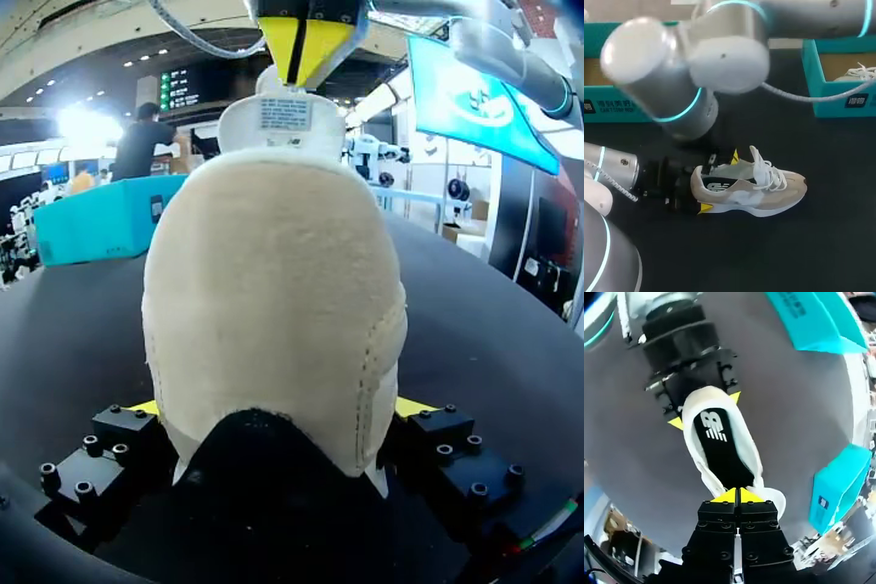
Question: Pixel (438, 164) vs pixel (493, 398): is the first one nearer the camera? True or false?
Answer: false

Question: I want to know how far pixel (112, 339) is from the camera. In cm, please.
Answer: 18.4 centimeters

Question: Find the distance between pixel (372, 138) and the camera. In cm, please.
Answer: 249.1 centimeters

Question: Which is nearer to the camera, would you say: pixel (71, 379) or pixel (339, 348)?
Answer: pixel (339, 348)

